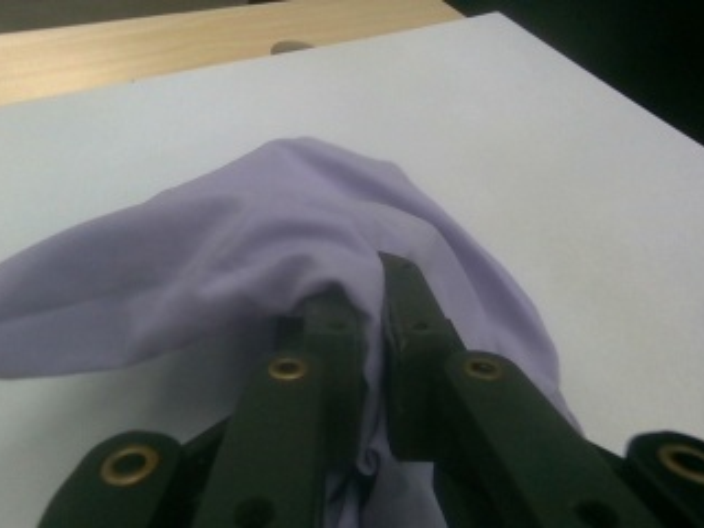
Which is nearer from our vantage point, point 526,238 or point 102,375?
point 102,375

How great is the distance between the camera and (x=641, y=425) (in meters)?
0.227

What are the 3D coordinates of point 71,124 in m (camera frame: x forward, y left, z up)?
(0.230, 0.143, 0.071)

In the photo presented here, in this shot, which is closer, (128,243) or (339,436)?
(339,436)

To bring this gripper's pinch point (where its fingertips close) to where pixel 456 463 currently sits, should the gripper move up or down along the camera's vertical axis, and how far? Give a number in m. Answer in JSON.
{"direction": "down", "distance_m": 0.021}

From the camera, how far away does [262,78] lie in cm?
30.5

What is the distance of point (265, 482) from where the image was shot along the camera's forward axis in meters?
0.051

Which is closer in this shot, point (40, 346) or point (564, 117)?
point (40, 346)

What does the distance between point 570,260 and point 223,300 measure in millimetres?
241

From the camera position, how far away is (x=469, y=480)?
0.066 m

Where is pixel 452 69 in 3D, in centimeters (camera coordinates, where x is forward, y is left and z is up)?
(39.3, -8.0, 15.7)

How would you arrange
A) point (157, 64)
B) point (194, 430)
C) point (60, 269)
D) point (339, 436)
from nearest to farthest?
point (339, 436) < point (60, 269) < point (194, 430) < point (157, 64)

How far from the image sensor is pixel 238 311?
0.102m

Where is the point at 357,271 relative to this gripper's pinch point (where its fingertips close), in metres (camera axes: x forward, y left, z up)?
(-0.016, -0.001, 0.006)

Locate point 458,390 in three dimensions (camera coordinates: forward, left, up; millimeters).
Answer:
(68, -15, -18)

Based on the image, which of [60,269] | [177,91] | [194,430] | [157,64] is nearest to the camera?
[60,269]

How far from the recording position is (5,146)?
0.688 ft

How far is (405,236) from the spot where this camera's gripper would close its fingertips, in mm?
27

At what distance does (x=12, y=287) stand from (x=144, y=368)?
0.241 ft

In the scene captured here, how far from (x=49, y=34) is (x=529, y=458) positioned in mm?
371

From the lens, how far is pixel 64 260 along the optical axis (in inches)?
4.27

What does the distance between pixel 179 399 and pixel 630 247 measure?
0.283m

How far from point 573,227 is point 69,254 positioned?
0.285 m

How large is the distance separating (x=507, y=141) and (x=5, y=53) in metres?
0.332

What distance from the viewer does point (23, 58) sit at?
0.911ft

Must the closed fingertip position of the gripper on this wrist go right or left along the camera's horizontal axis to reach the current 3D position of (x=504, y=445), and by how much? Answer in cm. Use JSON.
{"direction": "right", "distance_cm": 1.8}

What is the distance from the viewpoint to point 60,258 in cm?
10.8
